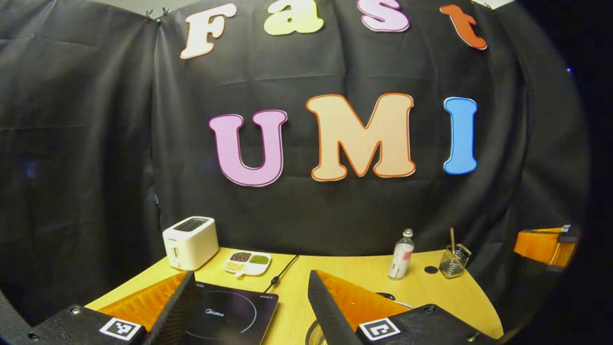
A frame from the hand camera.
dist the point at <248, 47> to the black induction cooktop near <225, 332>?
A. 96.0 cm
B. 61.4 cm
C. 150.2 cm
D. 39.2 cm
A
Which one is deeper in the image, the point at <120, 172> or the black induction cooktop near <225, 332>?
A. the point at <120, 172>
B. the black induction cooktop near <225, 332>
A
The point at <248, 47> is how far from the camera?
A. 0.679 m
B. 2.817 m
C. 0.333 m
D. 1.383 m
A
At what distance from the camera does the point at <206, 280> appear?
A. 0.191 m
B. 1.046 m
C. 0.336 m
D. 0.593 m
D
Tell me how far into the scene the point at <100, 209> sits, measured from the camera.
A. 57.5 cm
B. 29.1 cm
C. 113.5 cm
A
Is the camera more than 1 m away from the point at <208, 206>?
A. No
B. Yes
A
